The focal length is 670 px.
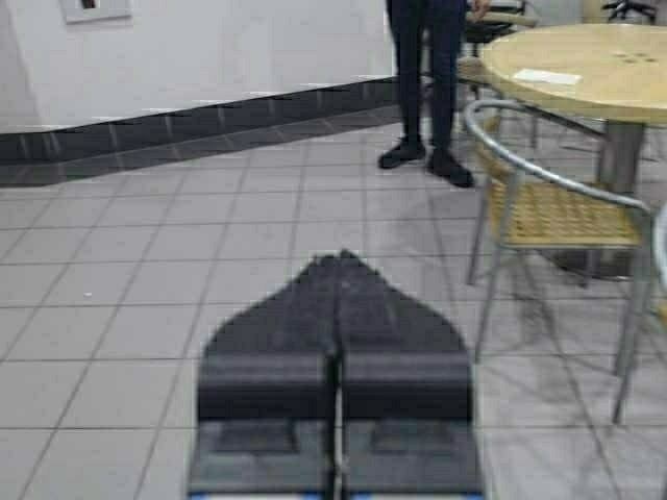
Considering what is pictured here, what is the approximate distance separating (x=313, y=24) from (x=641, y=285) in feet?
7.635

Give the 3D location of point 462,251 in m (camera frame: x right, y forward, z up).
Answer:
(0.355, 2.429, -0.057)

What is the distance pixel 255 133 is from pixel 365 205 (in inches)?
39.45

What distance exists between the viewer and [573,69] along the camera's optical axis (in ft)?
7.040

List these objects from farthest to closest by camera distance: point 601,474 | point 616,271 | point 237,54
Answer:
point 237,54 → point 616,271 → point 601,474

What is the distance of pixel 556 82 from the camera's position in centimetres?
201.8

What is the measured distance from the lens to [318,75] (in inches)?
137.98

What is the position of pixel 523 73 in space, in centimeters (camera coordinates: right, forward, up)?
(50.0, 209.9, 50.8)

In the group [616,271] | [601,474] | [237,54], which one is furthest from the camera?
[237,54]

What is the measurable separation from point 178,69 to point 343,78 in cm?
85.5

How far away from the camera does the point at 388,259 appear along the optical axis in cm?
239.7

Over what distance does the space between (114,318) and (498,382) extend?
1217mm

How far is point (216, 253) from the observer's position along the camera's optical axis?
2.471m

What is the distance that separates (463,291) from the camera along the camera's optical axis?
2219mm

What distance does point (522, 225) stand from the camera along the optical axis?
1813 mm

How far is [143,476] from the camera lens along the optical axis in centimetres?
160.5

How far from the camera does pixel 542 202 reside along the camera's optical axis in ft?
6.325

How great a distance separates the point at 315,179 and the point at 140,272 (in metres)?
0.915

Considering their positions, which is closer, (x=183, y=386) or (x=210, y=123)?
(x=183, y=386)

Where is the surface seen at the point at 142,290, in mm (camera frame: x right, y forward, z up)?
(-752, 2285, -185)

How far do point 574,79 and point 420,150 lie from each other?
1138 millimetres

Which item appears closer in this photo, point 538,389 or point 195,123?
point 538,389

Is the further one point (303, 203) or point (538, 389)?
point (303, 203)
